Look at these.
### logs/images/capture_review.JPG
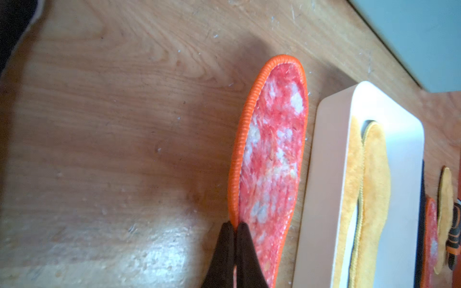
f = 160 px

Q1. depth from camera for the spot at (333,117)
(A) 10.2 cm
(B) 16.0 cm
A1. (B)

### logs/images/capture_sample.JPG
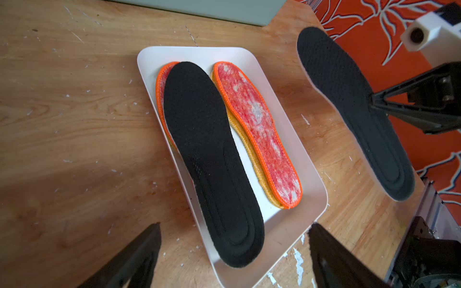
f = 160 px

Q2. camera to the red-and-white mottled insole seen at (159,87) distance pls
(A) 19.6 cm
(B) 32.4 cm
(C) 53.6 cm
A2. (A)

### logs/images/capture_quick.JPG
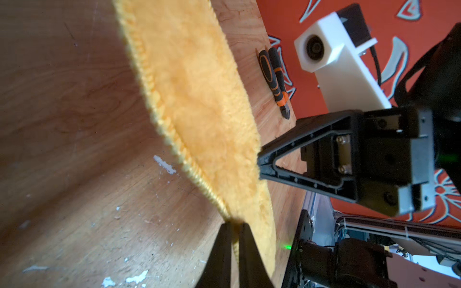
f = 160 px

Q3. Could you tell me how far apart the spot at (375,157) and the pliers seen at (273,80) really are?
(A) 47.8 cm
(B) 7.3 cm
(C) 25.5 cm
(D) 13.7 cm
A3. (C)

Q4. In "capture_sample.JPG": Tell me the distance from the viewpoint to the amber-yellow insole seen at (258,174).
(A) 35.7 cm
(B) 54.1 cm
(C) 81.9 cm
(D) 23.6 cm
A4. (D)

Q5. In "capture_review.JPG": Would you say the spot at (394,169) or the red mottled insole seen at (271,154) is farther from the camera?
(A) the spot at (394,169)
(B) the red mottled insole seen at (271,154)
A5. (A)

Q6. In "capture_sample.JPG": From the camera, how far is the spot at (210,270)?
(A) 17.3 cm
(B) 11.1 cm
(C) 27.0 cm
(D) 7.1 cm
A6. (A)

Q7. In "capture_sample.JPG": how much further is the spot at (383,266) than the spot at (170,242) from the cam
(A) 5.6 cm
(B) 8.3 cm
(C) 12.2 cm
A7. (C)

